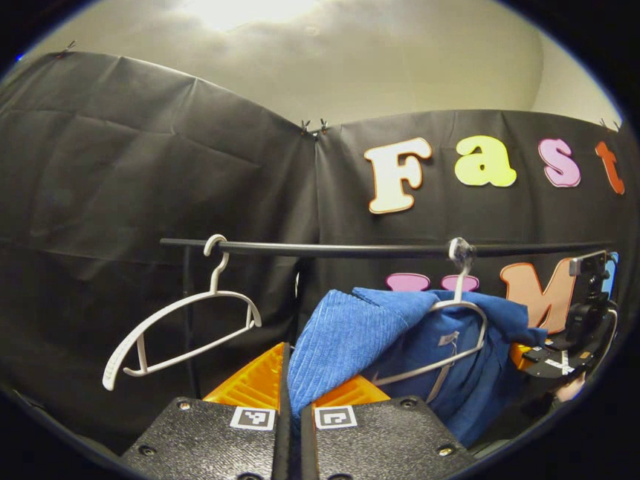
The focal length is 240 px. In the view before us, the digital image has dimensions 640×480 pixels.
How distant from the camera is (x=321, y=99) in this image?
1.168m

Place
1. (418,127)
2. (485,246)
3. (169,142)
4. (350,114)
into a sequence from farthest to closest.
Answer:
(350,114)
(418,127)
(169,142)
(485,246)

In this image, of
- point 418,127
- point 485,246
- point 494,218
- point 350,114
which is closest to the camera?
point 485,246

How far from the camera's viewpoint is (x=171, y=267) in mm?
483

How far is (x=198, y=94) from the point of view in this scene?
57.8 centimetres

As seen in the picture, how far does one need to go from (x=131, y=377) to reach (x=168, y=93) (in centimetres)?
93.2

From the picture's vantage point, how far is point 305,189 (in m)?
1.006

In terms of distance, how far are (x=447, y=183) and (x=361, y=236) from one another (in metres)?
0.385

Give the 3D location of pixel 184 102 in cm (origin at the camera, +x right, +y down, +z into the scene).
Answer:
(-41.1, -49.4, 53.6)

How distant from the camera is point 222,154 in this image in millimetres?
649

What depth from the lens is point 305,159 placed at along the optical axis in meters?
1.040

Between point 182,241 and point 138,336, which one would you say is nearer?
point 138,336

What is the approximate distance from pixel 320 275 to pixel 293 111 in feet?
3.145

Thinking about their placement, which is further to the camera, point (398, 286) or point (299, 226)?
point (299, 226)

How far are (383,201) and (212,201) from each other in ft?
1.920

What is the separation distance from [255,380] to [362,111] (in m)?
1.280

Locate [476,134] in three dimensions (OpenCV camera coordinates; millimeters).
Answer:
(596, -435, 662)

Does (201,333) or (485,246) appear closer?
(485,246)

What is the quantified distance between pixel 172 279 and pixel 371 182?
0.783 m

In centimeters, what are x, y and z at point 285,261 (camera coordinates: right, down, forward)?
(-12.6, 9.1, 85.1)

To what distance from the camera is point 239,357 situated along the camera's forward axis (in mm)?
652

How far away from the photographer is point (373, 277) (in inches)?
32.16

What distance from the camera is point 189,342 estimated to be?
10.93 inches
